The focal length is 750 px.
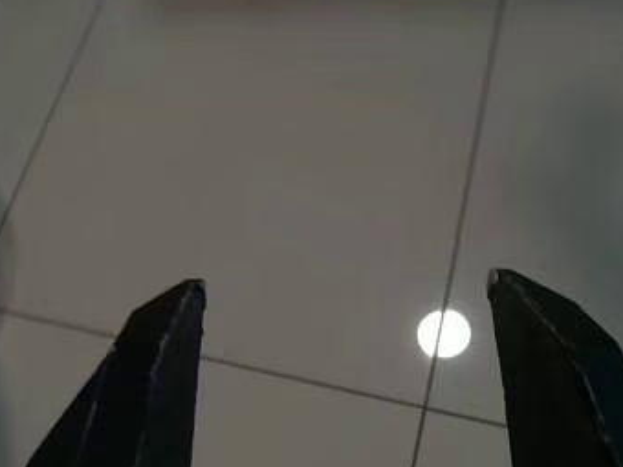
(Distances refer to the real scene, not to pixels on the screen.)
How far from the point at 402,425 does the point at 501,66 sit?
427 mm

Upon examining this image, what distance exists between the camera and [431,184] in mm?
839

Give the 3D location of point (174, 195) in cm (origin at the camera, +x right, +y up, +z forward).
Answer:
(-16.2, 4.6, 88.6)

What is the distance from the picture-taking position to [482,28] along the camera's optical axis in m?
0.906

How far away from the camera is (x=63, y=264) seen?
0.877m

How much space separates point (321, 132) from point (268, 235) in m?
0.140

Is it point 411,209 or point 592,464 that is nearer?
point 592,464

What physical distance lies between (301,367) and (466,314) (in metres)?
0.178

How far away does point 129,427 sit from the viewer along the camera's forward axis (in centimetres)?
7.8

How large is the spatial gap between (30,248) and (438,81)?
525 millimetres

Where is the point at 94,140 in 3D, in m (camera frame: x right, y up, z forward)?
(-0.273, 0.118, 0.937)

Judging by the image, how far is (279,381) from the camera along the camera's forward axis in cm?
78.3

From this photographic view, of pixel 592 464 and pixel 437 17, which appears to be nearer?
pixel 592 464

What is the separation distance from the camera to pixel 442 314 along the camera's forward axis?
2.568 feet

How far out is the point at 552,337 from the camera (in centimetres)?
9.1

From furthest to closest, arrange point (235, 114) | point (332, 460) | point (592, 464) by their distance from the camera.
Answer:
point (235, 114) > point (332, 460) > point (592, 464)

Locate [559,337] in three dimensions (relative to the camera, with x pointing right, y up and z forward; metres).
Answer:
(0.029, -0.012, 0.089)

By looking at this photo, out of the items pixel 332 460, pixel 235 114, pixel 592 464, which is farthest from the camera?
pixel 235 114

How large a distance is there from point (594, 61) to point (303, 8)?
360 millimetres

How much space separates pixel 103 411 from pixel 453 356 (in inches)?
28.01

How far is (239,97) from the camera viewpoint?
92.4 centimetres

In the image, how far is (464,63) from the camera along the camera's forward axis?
35.10 inches
